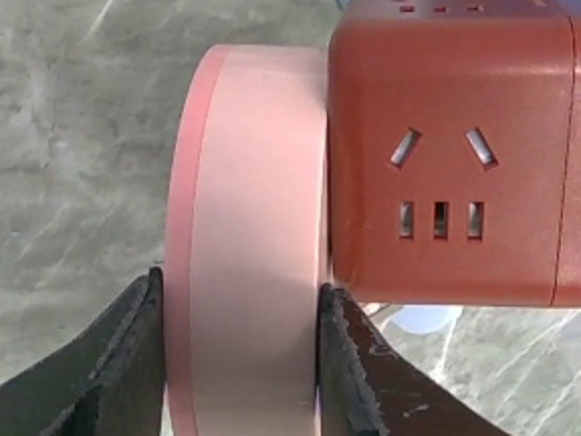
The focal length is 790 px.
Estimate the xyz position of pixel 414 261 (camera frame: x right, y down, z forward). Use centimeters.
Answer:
(2.3, 0.8, 14.8)

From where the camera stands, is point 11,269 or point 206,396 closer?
point 206,396

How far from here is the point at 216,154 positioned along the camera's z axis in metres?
0.142

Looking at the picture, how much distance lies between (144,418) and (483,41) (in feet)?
0.275

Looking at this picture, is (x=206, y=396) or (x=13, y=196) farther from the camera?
(x=13, y=196)

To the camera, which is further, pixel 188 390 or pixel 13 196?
pixel 13 196

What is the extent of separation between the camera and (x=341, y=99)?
141 mm

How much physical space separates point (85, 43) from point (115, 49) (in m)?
0.010

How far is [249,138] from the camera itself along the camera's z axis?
0.143 metres

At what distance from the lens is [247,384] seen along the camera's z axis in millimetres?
142

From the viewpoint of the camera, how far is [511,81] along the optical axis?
0.135 meters

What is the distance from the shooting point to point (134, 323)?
118 millimetres

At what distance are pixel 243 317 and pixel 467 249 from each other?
0.141 ft

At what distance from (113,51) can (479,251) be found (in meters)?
0.153

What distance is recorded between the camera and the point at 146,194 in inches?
11.08

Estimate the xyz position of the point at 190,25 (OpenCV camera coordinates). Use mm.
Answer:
(-34, -65, 263)

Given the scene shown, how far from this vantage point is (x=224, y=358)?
0.141m

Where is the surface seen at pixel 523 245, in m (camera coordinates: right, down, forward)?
(0.042, 0.005, 0.145)

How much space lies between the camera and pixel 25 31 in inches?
9.27

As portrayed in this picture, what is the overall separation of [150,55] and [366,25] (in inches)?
5.29

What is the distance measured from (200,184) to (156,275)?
18 mm
